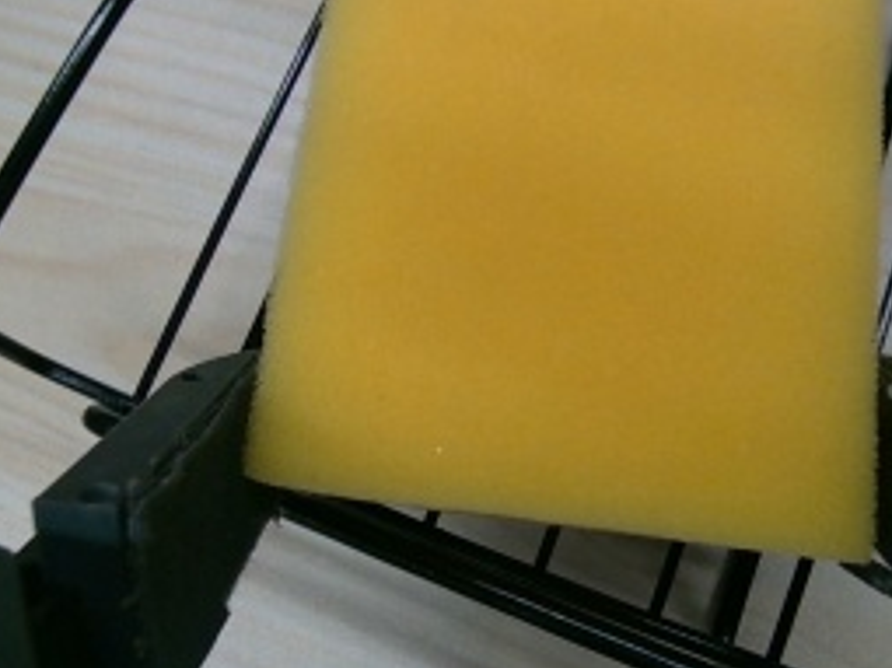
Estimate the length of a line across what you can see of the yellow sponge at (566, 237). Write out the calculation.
True span ≈ 6.6 cm
Opposite edges: (285, 233), (872, 243)
Span in the image = √((872 − 285)² + (243 − 233)²) = 587 px
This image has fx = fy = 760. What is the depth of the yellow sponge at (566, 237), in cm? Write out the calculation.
Depth = focal length × true span ÷ span in the image = 760 × 6.6 ÷ 587 = 8.5 cm
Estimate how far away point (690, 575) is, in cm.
14.2
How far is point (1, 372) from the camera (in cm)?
16.4
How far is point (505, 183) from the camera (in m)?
0.08
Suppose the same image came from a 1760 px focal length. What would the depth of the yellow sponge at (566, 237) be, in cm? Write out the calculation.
Depth = focal length × true span ÷ span in the image = 1760 × 6.6 ÷ 587 = 19.8 cm
